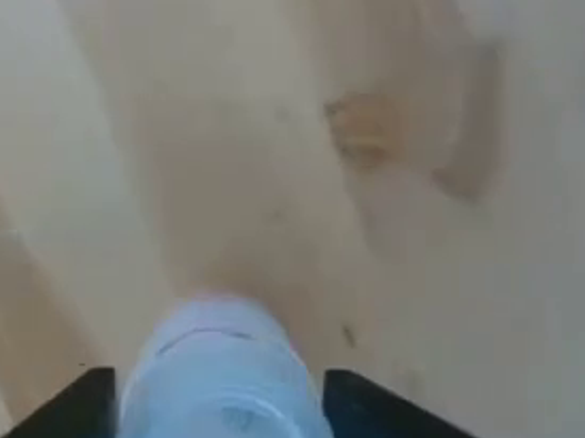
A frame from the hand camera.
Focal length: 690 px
[request] What's the z-distance of the spot at [496, 326] from the camera?
[reply] 0.168 metres
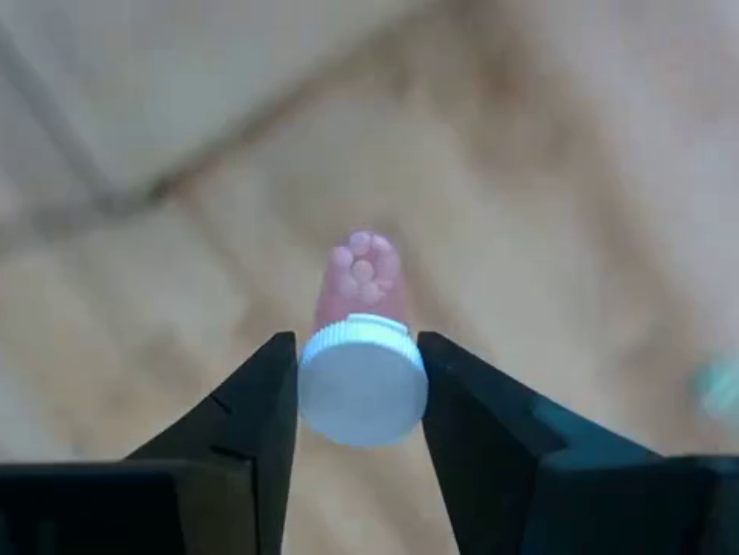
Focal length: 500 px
[request] What's the z-distance of the white cap at [361, 367] from the camera?
[reply] 0.096 metres
